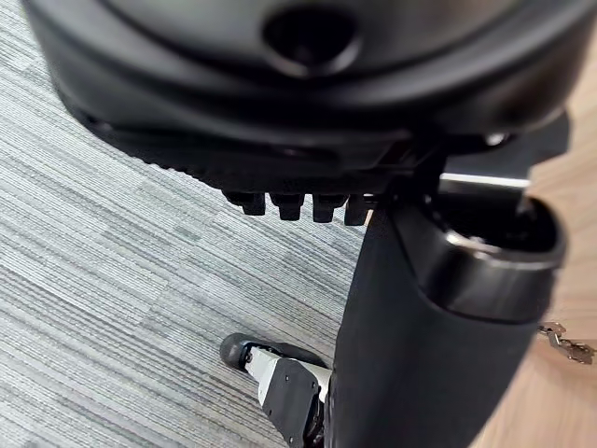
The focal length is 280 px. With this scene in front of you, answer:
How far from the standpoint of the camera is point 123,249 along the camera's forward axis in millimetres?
483

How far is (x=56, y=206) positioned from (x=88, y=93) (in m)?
0.591

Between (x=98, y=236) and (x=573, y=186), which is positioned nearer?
(x=573, y=186)

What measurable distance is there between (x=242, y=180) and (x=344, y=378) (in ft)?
0.202

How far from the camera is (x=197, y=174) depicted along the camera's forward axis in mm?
73

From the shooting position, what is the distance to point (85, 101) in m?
0.046

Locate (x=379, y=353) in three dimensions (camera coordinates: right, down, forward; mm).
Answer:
(15, 25, 61)

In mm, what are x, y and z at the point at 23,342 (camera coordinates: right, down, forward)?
(-447, 162, 425)

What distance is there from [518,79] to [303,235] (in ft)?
1.703

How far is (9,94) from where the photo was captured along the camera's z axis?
0.499 metres

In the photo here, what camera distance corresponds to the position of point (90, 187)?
0.495 meters

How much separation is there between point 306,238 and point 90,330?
1.291 feet

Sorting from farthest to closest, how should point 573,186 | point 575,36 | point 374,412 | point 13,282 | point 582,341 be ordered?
point 13,282 > point 582,341 > point 573,186 > point 374,412 > point 575,36

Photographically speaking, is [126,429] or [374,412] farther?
[126,429]

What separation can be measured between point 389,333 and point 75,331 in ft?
1.857

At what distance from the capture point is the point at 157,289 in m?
0.481

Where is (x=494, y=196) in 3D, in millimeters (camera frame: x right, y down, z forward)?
(32, -7, 48)

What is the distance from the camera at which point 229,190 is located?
9.6cm

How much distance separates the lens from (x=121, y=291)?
0.470 m

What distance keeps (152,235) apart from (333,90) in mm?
539

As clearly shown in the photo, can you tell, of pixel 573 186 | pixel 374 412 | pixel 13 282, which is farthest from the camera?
pixel 13 282

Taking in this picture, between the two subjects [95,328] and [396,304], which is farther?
[95,328]

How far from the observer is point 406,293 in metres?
0.054
